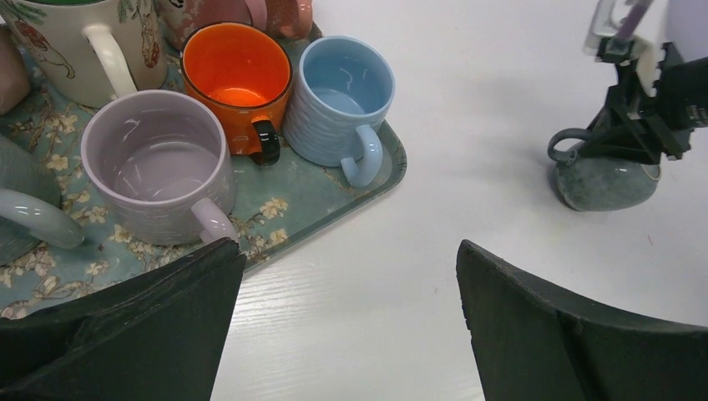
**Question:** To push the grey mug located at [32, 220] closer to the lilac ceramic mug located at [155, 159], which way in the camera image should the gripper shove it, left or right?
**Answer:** Right.

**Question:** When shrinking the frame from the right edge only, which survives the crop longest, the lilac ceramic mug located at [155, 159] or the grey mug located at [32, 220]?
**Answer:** The grey mug.

